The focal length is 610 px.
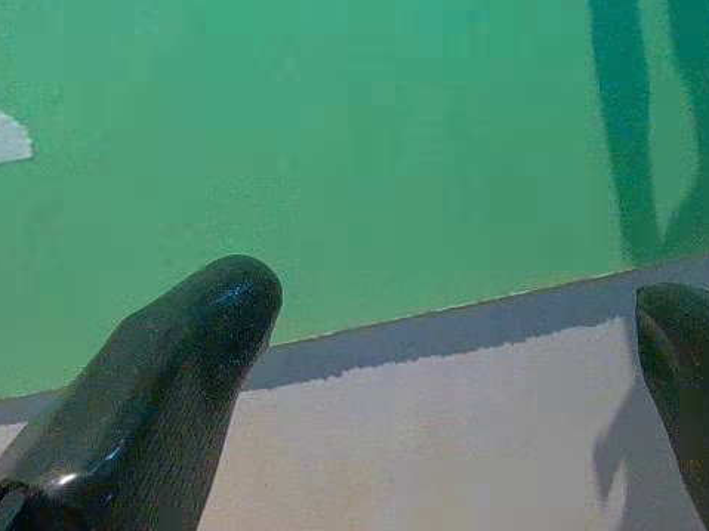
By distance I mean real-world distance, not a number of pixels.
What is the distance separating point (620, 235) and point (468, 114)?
10.4 centimetres

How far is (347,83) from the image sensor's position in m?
0.217

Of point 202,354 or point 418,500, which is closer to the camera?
point 202,354

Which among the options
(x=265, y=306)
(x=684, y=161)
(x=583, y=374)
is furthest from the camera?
(x=583, y=374)

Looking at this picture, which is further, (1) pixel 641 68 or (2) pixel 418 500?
(2) pixel 418 500

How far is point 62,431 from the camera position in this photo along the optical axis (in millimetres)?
65

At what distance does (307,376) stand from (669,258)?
0.188 meters

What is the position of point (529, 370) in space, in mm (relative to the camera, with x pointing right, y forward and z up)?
(94, 318, -56)

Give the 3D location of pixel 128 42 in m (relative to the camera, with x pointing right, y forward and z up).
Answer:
(-0.072, 0.194, 0.071)

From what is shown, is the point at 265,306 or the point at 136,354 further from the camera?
the point at 265,306

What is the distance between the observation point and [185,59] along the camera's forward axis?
20.1 centimetres

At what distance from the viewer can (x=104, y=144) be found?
207mm

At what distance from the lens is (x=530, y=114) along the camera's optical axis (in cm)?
24.2

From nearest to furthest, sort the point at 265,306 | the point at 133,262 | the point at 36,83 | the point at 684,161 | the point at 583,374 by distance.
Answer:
1. the point at 265,306
2. the point at 36,83
3. the point at 133,262
4. the point at 684,161
5. the point at 583,374

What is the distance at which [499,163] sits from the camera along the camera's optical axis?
9.79 inches

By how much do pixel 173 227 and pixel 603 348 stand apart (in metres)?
0.236

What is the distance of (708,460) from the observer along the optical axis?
8.0cm

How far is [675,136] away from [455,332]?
0.446 feet

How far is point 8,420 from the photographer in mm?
251

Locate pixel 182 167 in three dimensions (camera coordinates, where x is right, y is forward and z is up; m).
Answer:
(-0.060, 0.217, 0.035)

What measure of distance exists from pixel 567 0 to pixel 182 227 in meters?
0.170

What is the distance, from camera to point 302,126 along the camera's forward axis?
8.68 inches
